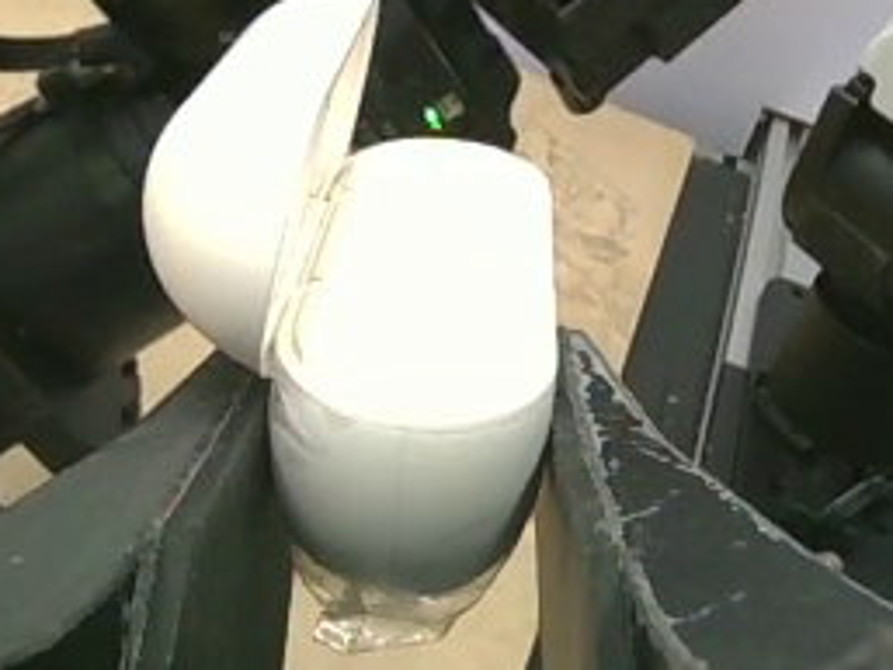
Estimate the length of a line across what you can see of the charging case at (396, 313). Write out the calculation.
Real size ≈ 5.0 cm
Edges: (249, 30), (513, 539)
Size in pixels = √((513 − 249)² + (539 − 30)²) = 573 px
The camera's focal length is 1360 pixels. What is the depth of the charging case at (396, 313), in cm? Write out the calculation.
Depth = focal length × real size / size in pixels = 1360 × 5.0 / 573 = 11.9 cm
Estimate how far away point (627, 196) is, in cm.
67.9
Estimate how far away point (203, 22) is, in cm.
23.4
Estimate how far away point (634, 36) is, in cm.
26.7
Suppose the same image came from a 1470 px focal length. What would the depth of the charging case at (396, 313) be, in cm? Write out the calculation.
Depth = focal length × real size / size in pixels = 1470 × 5.0 / 573 = 12.8 cm
